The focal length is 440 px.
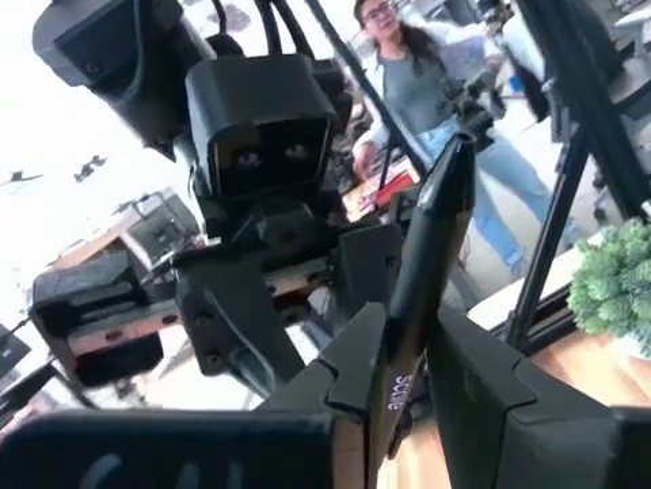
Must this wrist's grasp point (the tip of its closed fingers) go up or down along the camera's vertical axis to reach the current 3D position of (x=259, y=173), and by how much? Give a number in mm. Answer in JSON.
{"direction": "up", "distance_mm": 49}

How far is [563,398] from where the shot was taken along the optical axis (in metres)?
0.058

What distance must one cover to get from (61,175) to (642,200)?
4.983 meters

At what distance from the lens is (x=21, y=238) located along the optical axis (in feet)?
14.646

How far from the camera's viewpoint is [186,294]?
17.5cm

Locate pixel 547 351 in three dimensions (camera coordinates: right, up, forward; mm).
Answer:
(298, -144, 560)

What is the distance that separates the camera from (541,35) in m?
0.446

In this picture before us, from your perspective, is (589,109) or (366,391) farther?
(589,109)

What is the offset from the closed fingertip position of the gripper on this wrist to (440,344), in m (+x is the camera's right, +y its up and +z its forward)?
(0.001, 0.000, -0.021)

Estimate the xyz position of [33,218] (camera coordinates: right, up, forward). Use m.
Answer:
(-2.771, 0.250, 4.474)

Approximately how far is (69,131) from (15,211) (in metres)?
0.905

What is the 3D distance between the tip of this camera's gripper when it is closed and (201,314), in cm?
10.3

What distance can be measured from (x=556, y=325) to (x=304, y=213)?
517mm

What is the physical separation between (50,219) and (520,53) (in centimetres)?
439.0

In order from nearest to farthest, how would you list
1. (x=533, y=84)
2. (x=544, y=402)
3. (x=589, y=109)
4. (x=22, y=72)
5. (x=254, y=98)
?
(x=544, y=402), (x=254, y=98), (x=589, y=109), (x=533, y=84), (x=22, y=72)

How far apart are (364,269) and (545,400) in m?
0.118

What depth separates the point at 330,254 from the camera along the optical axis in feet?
0.626

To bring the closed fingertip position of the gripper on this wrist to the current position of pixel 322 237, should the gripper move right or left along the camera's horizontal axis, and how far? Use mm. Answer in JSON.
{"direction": "left", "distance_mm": 23}

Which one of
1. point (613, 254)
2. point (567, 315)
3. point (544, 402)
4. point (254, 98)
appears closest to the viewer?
point (544, 402)

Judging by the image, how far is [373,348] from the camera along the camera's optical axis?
7.8cm

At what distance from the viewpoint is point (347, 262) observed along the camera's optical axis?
0.175 m

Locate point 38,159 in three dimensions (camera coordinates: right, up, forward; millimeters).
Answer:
(-2677, 794, 4404)

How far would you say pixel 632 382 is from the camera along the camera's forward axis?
1.442 ft

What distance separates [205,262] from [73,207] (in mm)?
5019

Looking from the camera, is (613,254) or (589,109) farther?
(589,109)

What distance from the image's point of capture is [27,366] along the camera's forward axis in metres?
3.983

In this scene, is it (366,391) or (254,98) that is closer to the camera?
(366,391)
